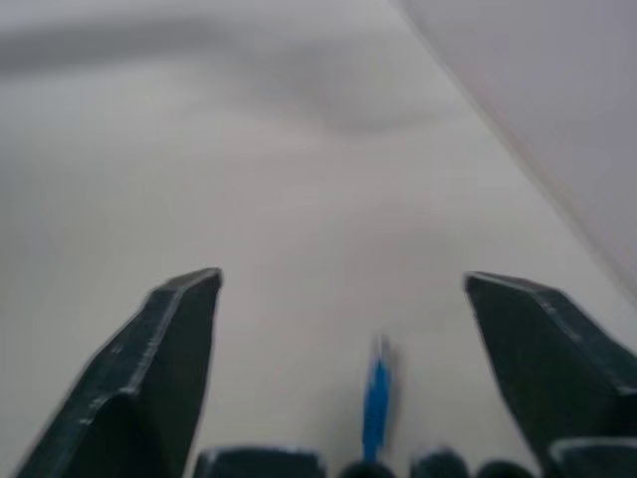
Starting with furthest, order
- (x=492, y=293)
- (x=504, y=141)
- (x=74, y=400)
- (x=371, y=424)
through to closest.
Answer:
(x=504, y=141)
(x=371, y=424)
(x=492, y=293)
(x=74, y=400)

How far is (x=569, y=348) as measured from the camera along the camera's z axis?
6.5 centimetres

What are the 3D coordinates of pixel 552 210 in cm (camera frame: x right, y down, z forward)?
(12.7, -1.5, 20.8)

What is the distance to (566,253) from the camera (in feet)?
0.63

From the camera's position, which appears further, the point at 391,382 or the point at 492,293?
the point at 391,382

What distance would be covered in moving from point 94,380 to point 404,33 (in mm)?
321

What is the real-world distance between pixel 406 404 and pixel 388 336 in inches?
0.99

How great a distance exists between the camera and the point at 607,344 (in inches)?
2.50

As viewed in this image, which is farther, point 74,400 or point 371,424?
point 371,424

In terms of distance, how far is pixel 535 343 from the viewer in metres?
0.07

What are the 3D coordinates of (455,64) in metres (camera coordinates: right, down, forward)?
(0.102, -0.126, 0.281)

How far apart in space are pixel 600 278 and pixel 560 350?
0.15 meters

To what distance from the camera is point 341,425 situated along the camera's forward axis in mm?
135

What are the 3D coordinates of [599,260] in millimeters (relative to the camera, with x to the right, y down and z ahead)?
(140, 10, 192)

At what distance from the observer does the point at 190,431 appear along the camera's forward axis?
0.07 m

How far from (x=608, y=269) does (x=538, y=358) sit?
155 mm

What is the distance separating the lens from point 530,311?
0.247 feet

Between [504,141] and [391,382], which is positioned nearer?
[391,382]

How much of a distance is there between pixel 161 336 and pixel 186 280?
0.92 inches

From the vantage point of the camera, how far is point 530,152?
0.23m

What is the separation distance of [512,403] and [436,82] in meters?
0.24

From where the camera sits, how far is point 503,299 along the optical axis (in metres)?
0.09

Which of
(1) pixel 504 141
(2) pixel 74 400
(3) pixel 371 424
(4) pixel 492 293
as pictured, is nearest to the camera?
(2) pixel 74 400
